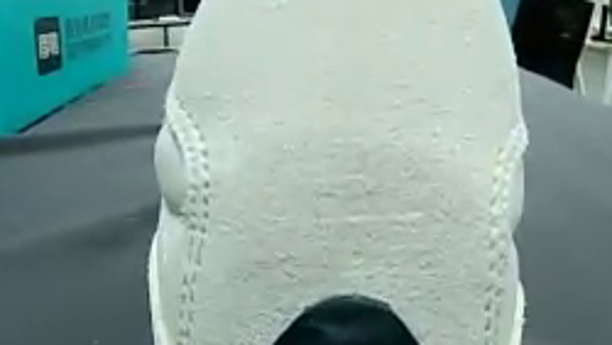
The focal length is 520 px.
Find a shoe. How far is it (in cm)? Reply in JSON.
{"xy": [341, 138], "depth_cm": 7.8}
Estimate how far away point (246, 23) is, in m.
0.079
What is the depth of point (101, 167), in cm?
31.6
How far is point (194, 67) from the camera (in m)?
0.081
